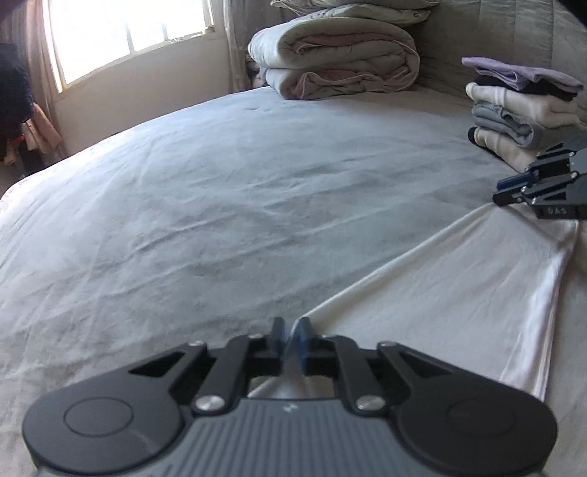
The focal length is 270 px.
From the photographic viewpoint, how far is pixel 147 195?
35.0 centimetres

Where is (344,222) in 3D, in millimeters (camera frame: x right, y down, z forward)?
(48, -31, 241)

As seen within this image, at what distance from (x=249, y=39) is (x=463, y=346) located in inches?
89.38

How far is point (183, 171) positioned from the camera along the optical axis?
39.6 centimetres

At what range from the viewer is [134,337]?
6.70 inches

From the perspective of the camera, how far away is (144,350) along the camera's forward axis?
0.161 metres

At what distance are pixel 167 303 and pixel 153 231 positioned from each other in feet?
0.383

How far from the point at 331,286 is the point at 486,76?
433mm

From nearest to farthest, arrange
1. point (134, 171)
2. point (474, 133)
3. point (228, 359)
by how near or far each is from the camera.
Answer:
point (228, 359), point (474, 133), point (134, 171)

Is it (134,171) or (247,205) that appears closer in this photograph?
(247,205)

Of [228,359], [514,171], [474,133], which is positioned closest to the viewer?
[228,359]

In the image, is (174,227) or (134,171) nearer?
(174,227)

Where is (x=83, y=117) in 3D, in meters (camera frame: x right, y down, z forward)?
(-1.689, -1.139, 1.533)

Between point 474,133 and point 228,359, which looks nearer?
point 228,359

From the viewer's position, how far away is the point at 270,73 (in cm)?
89.6

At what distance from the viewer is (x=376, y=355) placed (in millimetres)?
87

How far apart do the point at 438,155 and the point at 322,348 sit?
1.183 ft

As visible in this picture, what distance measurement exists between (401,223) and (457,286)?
8.1 centimetres

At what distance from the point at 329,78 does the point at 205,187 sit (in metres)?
0.627

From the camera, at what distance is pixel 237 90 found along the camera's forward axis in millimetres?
1812

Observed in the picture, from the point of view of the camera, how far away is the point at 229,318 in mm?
177

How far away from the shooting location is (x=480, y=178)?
27.7cm

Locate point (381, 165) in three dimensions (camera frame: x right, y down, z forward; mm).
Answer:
(116, -117, 320)
